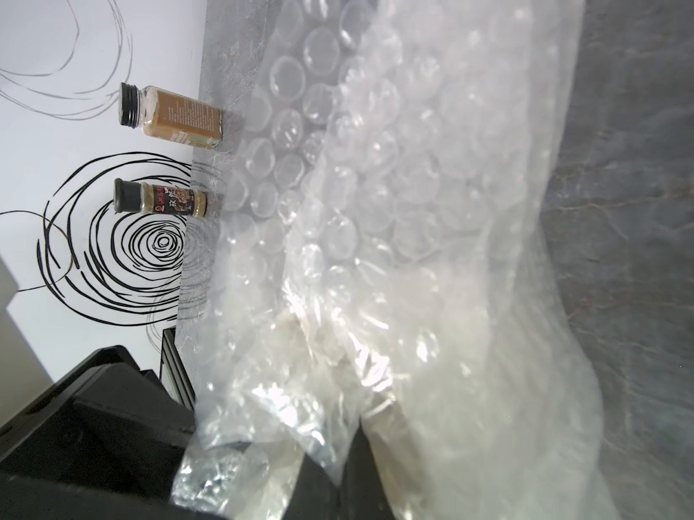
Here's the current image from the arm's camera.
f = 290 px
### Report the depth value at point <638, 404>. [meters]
0.106 meters

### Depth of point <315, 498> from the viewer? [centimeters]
6.1 centimeters

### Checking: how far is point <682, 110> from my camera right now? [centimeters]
9.7 centimeters

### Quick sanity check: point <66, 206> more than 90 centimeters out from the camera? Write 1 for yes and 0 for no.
0

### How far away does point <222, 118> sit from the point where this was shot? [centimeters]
37.4 centimeters

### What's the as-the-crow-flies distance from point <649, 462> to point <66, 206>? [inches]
25.9 inches

